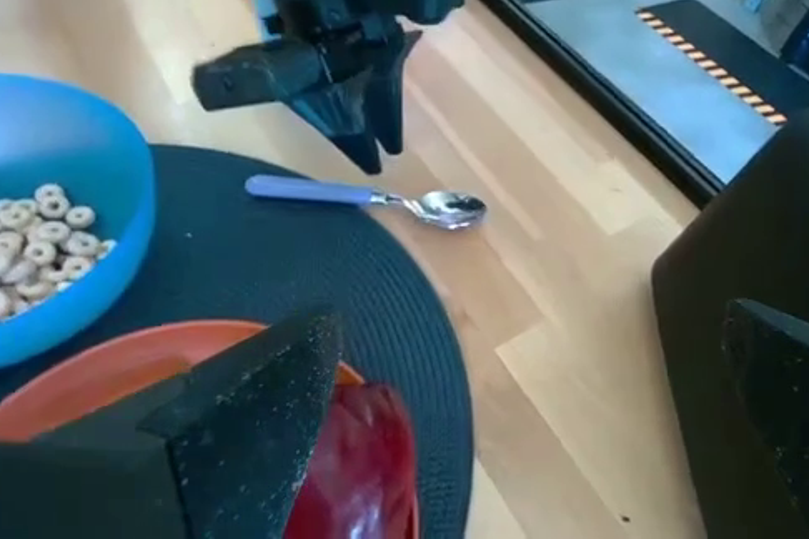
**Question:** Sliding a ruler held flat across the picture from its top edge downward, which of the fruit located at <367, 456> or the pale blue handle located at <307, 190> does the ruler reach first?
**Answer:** The pale blue handle

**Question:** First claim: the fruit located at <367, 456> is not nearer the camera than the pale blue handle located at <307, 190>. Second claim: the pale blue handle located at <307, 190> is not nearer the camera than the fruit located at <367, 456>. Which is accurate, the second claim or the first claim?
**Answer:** The second claim

